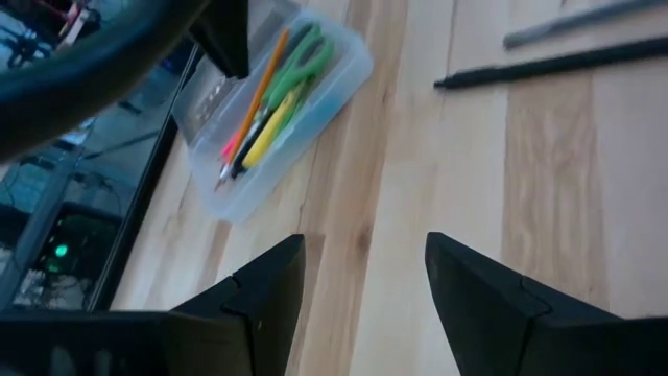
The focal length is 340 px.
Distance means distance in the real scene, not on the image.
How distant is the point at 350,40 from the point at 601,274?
9.66 inches

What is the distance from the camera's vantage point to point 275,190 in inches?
13.11

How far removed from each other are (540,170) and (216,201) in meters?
0.280

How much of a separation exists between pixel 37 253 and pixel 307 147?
2.826m

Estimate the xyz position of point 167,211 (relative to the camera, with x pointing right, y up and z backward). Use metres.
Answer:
(-0.231, -0.027, -0.460)

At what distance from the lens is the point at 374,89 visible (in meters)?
0.301

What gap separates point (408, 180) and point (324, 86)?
4.42 inches

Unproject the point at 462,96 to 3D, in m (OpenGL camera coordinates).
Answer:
(0.091, 0.068, -0.243)

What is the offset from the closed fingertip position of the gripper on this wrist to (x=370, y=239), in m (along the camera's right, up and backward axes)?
(0.014, -0.016, -0.136)

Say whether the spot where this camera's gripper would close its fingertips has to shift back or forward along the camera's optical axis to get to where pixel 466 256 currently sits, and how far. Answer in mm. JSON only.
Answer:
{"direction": "back", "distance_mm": 24}

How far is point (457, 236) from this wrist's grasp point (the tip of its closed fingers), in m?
0.117

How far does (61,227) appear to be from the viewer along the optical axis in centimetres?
234.0

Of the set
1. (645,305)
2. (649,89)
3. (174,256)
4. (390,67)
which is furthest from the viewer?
(174,256)

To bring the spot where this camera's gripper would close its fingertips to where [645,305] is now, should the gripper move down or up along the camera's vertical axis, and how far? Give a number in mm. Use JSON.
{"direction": "down", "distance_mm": 31}

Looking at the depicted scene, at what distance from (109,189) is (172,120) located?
2.996m

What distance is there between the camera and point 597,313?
0.194 feet

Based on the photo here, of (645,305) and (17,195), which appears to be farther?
(17,195)

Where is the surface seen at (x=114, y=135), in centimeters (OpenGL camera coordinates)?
(-244.8, 62.0, -369.2)

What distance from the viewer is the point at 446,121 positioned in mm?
243

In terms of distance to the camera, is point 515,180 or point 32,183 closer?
point 515,180

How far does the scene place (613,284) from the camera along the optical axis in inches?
6.11

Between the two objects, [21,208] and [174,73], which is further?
[174,73]

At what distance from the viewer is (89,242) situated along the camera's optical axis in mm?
2443

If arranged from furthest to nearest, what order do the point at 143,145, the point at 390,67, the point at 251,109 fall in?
the point at 143,145, the point at 251,109, the point at 390,67

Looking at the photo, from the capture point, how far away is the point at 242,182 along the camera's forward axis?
31.1 cm

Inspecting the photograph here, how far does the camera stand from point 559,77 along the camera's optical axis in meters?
0.205

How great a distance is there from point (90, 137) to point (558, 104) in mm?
4470
